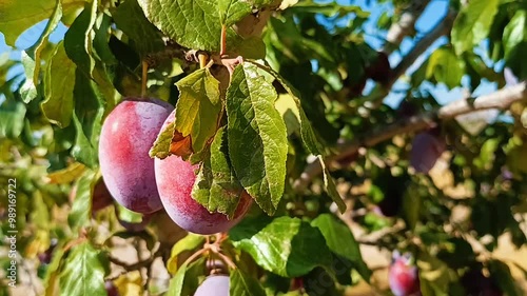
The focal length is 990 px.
The fruit stem at (144, 78): how long? Measure in centimetres. Digits only. 1.8
Length of the green leaf at (256, 137)? Measure in centimetres. Digits only. 5.9
How far away does the fruit stem at (144, 78) sit from the point where this was shot? Measure in centimetres. Digits only. 46.7
